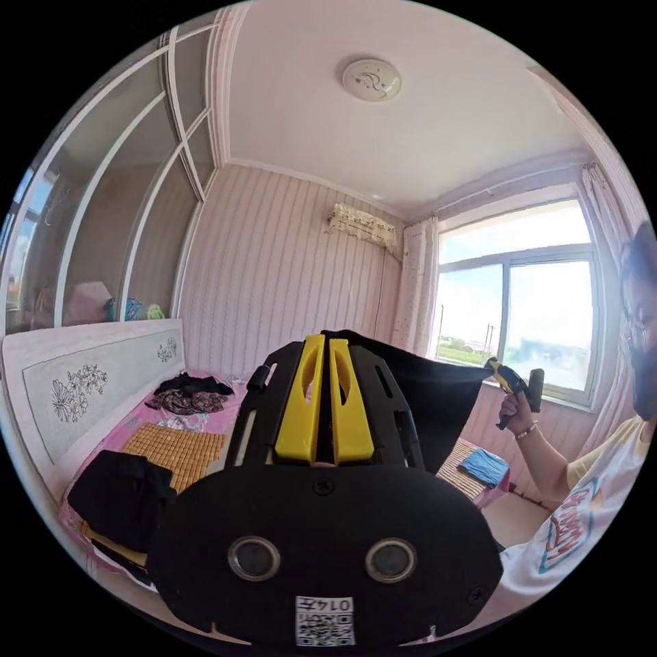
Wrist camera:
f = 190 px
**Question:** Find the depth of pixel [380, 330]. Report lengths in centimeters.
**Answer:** 254.5 cm.

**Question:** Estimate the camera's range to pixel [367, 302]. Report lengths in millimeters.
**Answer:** 2443 mm.

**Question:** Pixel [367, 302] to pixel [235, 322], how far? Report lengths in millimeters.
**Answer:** 1609 mm.

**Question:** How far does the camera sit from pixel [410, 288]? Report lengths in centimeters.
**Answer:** 236.6 cm.

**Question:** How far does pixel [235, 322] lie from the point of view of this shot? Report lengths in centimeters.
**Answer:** 190.1 cm.

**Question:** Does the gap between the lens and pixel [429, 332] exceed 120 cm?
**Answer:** Yep.

